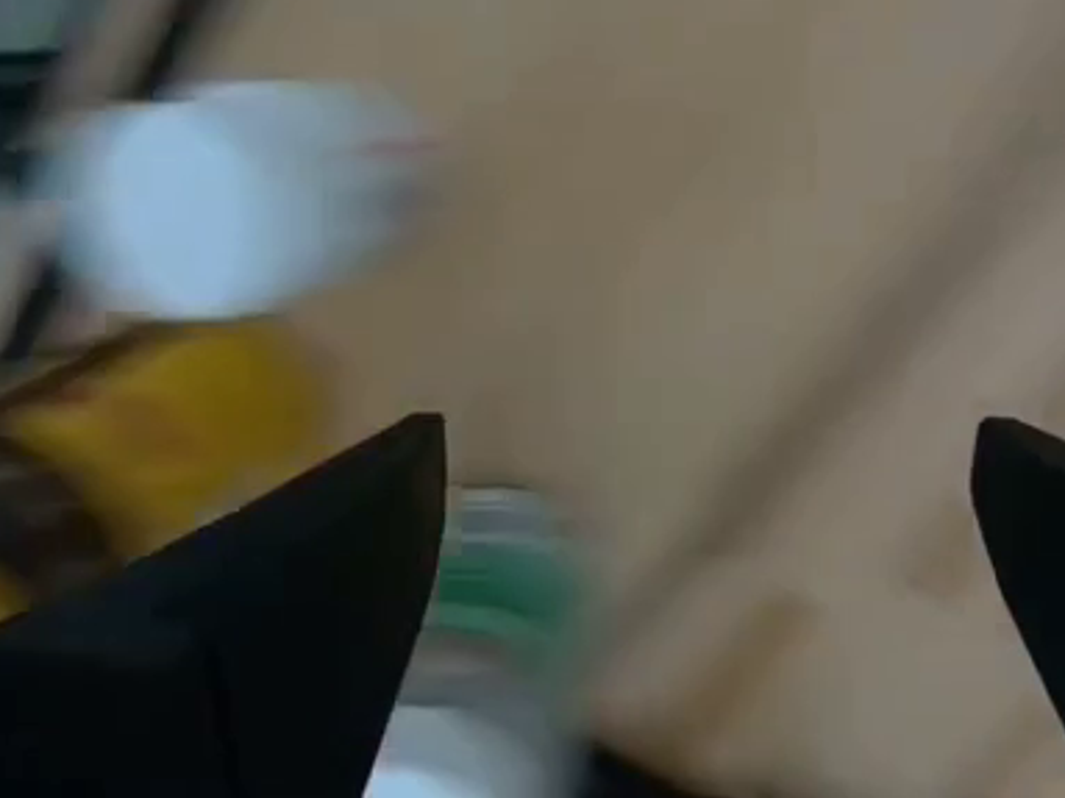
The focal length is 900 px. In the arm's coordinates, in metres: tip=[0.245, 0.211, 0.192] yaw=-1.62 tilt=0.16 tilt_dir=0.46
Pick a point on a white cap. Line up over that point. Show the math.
White cap: at (451, 760)
Where the gripper would land: (724, 259)
Offset right in the image ≈ -0.057 m
Offset up in the image ≈ -0.095 m
Image right, in the arm's axes = (cos(yaw), sin(yaw)) = (cos(-1.62), sin(-1.62)) = (-0.049, -0.999)
Image up, in the arm's axes = (-sin(yaw), cos(yaw)) = (0.999, -0.049)
Move = offset right × image right + offset up × image up = -0.057 × (-0.049, -0.999) + (-0.095) × (0.999, -0.049) = (-0.092, 0.062) m
Target = tip + move = (0.245, 0.211) + (-0.092, 0.062) = (0.153, 0.273) m
Length of the move = √((-0.092)² + 0.062²) = 0.111 m
Lined up already (within 0.02 m)? 0.111 ≥ 0.02, so no
